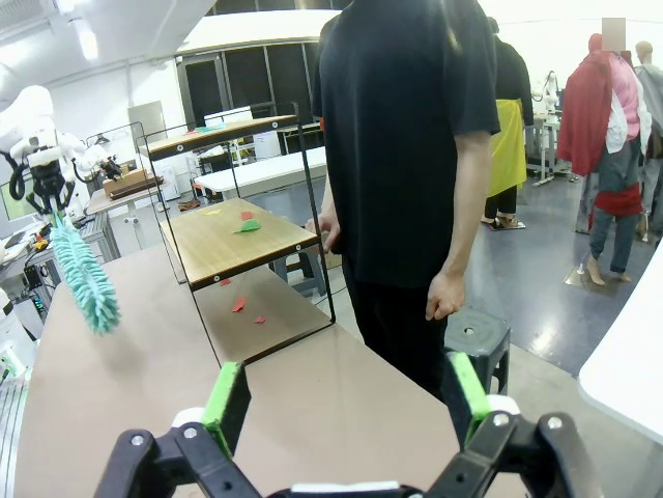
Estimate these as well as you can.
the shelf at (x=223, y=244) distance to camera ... 594 mm
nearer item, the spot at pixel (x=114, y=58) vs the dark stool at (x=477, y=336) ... the dark stool at (x=477, y=336)
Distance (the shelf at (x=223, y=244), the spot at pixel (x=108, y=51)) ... 4909 mm
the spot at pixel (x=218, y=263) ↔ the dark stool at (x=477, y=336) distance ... 930 mm
